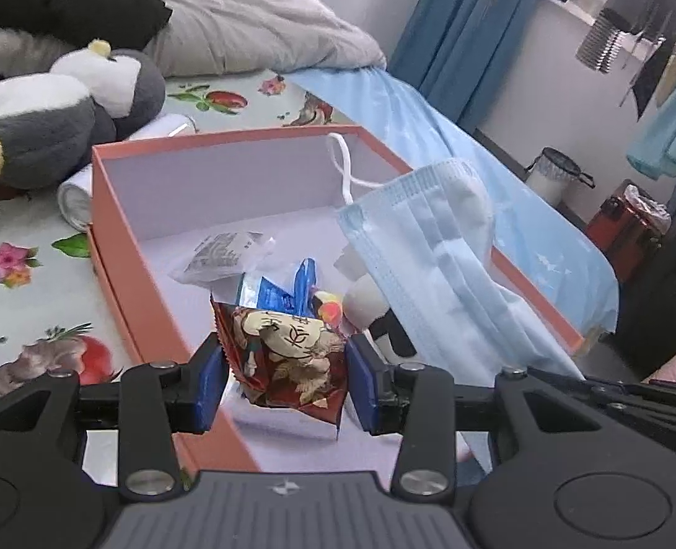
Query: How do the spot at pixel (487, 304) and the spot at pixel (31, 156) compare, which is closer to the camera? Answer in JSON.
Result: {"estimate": "spot at pixel (487, 304)"}
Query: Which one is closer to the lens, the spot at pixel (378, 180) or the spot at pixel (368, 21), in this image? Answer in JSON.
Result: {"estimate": "spot at pixel (378, 180)"}
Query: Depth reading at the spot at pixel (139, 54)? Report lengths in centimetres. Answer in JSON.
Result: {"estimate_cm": 51.9}
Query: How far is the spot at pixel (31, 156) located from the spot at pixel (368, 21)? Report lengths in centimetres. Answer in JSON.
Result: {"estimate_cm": 222.4}
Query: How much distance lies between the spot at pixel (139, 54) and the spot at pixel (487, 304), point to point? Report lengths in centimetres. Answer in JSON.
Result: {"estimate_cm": 54.1}
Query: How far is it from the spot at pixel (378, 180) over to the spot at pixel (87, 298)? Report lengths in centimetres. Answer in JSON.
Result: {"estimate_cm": 33.7}
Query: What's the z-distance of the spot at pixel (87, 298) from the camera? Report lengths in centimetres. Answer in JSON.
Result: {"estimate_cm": 37.6}
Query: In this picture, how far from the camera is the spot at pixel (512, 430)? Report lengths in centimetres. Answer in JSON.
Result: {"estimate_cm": 8.0}
